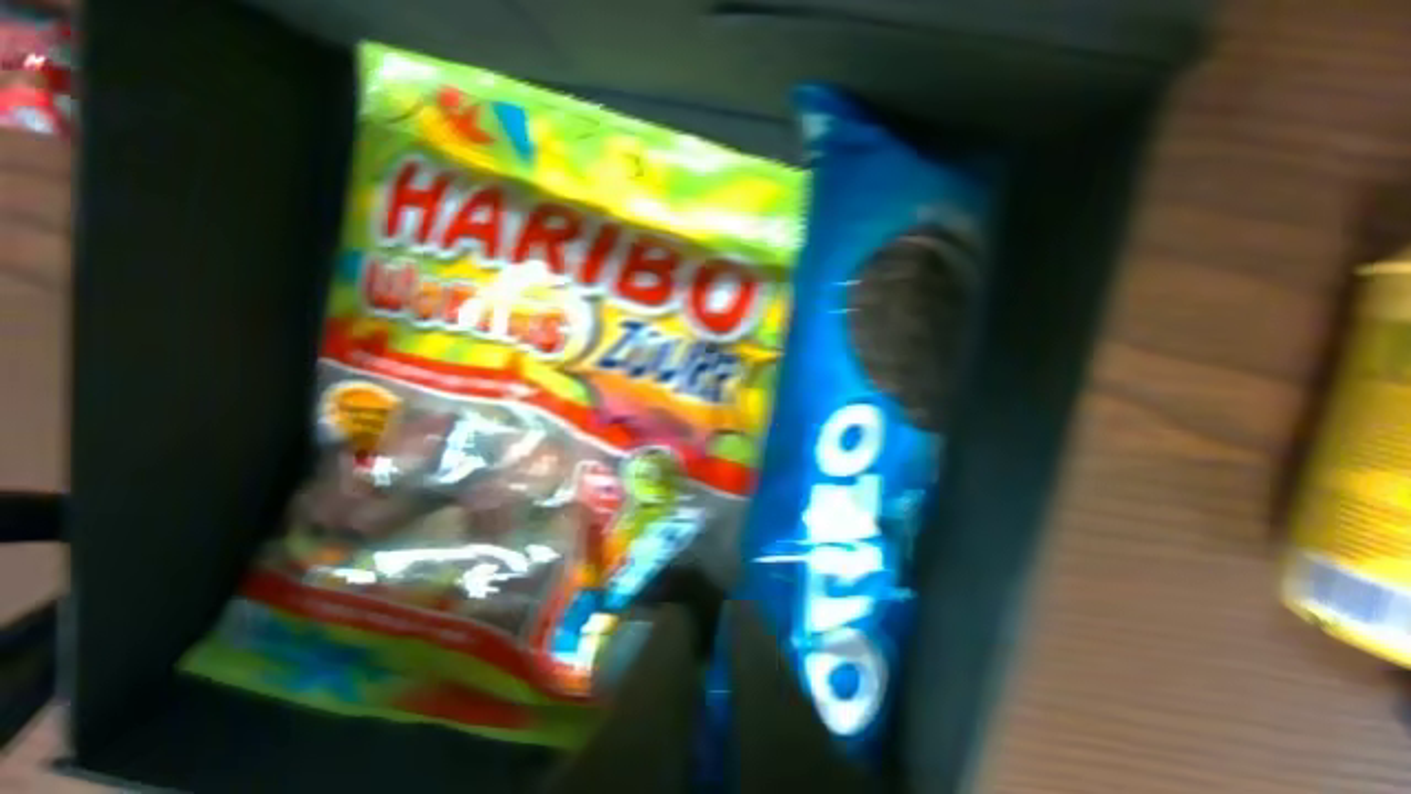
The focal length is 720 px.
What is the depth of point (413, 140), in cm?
19.7
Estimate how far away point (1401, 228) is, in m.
0.183
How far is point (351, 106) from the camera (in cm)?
20.0
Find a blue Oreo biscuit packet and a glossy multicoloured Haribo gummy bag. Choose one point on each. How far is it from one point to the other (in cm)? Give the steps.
Blue Oreo biscuit packet: pixel (898, 208), depth ≈ 15.9 cm
Glossy multicoloured Haribo gummy bag: pixel (561, 294), depth ≈ 19.0 cm
Difference across the image ≈ 8.2 cm
Depth difference = 19.0 - 15.9 = 3.1 cm
Straight-line distance = sqrt(difference across the image^2 + depth difference^2) = sqrt(8.2^2 + 3.1^2) = 8.8 cm
